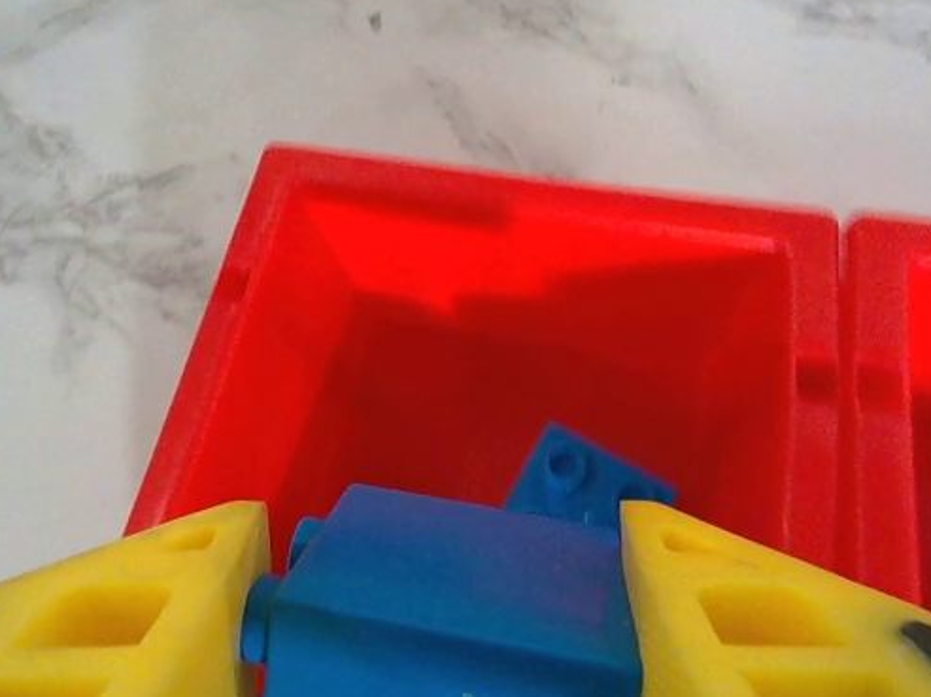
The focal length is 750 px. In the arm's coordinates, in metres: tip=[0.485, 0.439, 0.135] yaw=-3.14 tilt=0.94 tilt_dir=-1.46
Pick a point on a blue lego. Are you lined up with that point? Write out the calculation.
Blue lego: pixel (416, 599)
Going straight down, the gripper lands at: (435, 548)
Error right in the picture ≈ 0.000 m
Error up in the picture ≈ -0.007 m
Picture right, in the arm's axes = (cos(yaw), sin(yaw)) = (cos(-3.14), sin(-3.14)) = (-1.000, -0.002)
Picture up, in the arm's axes = (-sin(yaw), cos(yaw)) = (0.002, -1.000)
Move = error right × picture right + error up × picture up = 0.000 × (-1.000, -0.002) + (-0.007) × (0.002, -1.000) = (0.000, 0.007) m
Target = tip + move = (0.485, 0.439) + (0.000, 0.007) = (0.485, 0.446) m
Distance to move = √(0.000² + 0.007²) = 0.007 m
Lined up (within 0.02 m)? 0.007 < 0.02, so yes
